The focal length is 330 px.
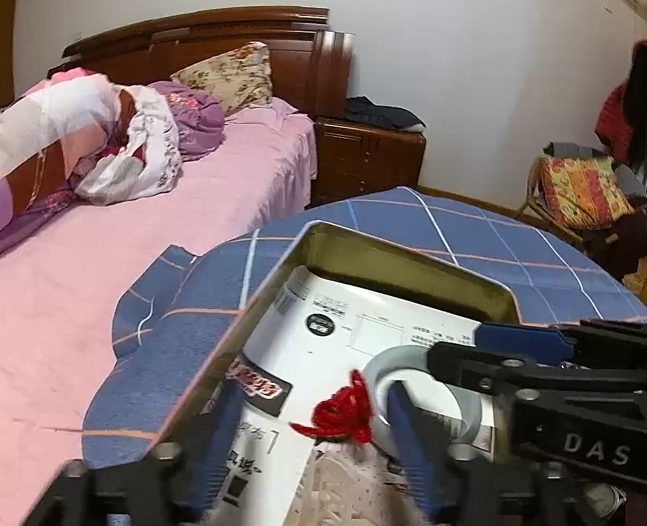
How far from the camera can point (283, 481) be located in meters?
0.12

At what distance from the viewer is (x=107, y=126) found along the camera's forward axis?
2.147ft

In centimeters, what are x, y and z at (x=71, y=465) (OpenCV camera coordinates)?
(-7.0, 5.3, 5.7)

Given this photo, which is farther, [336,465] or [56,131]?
[56,131]

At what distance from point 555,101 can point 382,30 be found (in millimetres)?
1167

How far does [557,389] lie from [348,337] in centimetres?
13.6

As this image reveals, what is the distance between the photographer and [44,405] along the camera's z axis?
0.24 metres

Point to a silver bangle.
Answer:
(416, 362)

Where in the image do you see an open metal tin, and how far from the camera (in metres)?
(395, 250), 0.212 metres

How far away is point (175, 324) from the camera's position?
0.19 metres

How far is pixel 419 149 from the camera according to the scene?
4.795 feet

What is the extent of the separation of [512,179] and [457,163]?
16.23 inches

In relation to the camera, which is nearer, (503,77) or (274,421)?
(274,421)

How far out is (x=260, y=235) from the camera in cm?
28.1

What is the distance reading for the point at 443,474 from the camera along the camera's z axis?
0.212 feet

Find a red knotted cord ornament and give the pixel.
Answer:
[344,413]

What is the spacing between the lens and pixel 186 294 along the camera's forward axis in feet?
0.70

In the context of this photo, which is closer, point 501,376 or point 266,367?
point 501,376

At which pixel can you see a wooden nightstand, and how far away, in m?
(363, 154), 1.513 m

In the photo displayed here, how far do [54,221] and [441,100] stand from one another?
1.91 metres

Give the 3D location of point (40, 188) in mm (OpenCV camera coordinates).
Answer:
(-599, -186, 498)
